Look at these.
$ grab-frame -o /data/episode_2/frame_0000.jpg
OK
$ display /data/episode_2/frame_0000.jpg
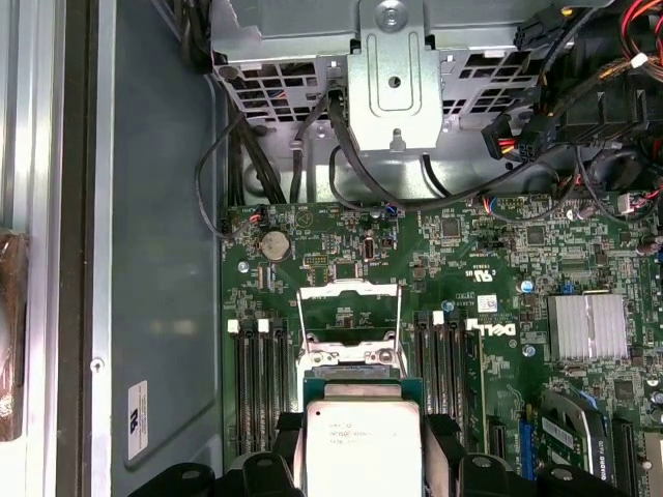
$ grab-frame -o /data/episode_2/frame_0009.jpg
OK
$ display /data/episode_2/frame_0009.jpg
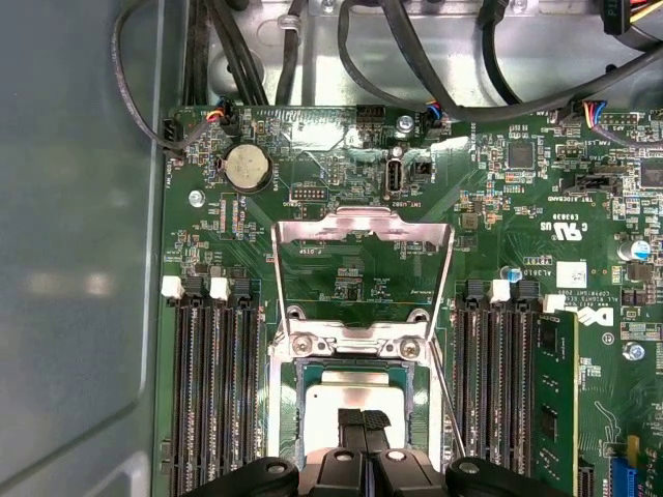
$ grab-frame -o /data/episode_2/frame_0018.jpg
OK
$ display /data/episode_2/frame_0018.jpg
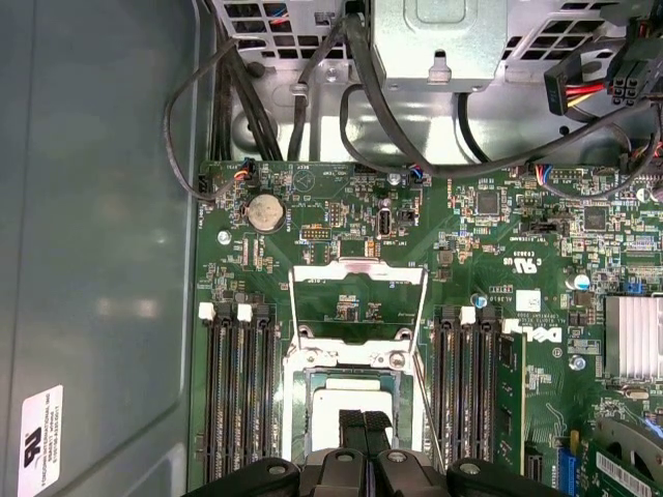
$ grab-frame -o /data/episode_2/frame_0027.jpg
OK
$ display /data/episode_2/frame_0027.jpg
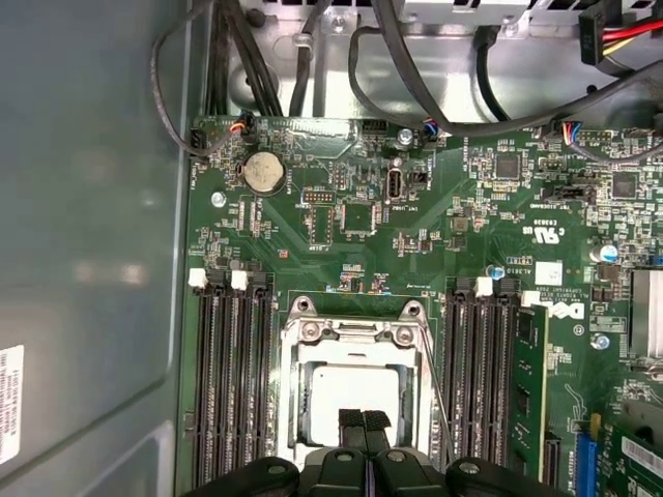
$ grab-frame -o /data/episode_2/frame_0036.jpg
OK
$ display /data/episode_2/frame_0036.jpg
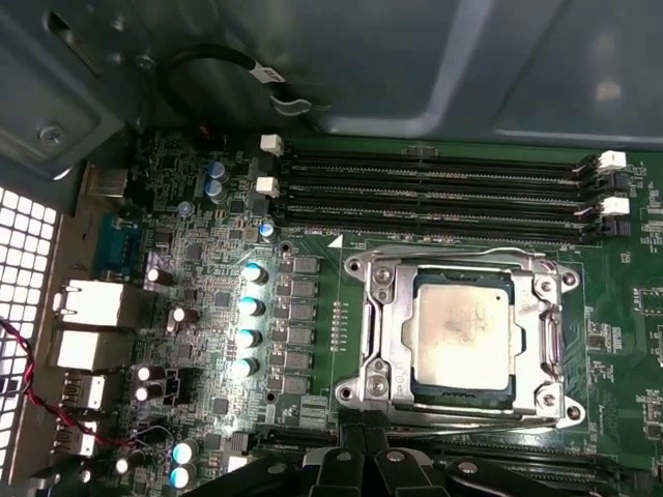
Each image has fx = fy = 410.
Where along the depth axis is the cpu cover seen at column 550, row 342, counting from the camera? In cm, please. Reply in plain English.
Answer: About 16.9 cm from the camera.
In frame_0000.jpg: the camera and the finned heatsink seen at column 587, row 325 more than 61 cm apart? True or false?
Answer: False.
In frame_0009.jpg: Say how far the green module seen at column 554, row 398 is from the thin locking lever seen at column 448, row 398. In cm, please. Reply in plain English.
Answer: Just about 4.2 cm.
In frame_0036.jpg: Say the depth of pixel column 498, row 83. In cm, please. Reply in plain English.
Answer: I'd say 15.3 cm.
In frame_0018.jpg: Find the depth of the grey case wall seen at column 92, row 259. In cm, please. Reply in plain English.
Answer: About 14.4 cm from the camera.
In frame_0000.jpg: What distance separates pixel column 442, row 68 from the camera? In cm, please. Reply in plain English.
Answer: It's 23.3 cm away.
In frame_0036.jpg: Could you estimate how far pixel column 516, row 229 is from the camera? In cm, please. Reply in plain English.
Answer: Close to 18.3 cm.
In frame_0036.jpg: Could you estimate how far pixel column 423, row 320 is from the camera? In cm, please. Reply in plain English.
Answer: 17.2 cm from the camera.
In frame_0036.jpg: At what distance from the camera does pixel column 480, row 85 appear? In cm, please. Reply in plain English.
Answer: The depth is 15.5 cm.
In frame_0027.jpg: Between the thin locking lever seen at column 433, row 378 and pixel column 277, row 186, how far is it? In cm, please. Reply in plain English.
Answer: About 12.3 cm, straight-line.
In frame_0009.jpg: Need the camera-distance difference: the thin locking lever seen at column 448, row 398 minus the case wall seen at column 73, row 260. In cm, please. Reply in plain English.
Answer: The thin locking lever seen at column 448, row 398 is farther by 4.4 cm.
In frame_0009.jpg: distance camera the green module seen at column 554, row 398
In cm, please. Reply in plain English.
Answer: The camera is 15.7 cm from the green module seen at column 554, row 398.
